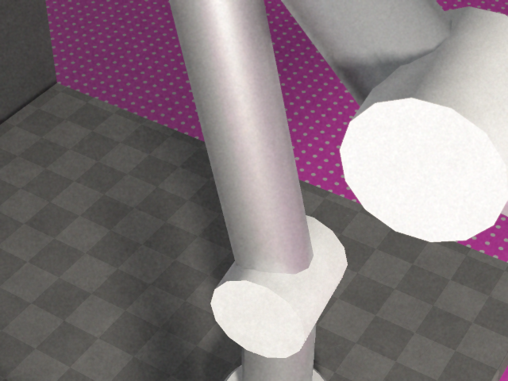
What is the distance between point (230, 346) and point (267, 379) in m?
0.169

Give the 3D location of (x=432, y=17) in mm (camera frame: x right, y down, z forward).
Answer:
(93, -89, 528)

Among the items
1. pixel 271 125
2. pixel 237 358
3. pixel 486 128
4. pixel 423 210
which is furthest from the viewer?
pixel 237 358

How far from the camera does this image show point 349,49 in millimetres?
534

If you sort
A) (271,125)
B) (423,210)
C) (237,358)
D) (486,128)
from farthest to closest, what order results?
(237,358)
(271,125)
(423,210)
(486,128)

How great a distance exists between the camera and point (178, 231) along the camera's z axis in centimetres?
122.2

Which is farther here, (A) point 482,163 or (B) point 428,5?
(B) point 428,5

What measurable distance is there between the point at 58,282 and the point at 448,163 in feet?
2.433

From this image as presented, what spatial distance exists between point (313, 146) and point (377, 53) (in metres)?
1.997

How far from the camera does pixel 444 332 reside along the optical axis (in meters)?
1.103

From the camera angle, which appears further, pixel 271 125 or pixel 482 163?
pixel 271 125

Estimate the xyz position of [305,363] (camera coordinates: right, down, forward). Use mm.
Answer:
(46, 157, 920)

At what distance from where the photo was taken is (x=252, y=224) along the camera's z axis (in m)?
0.808

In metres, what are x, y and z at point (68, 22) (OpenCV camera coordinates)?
(-0.536, -0.486, 2.949)

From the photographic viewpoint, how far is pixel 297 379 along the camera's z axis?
926mm

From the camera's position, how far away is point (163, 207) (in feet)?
4.115

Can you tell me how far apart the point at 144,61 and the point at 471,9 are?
2.308m

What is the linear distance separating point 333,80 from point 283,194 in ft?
6.465

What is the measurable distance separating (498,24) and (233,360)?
24.35 inches

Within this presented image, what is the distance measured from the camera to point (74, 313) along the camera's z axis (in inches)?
44.10

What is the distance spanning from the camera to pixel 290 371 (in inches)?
35.94

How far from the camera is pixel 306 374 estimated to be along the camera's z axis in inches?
36.79

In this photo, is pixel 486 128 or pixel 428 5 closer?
pixel 486 128
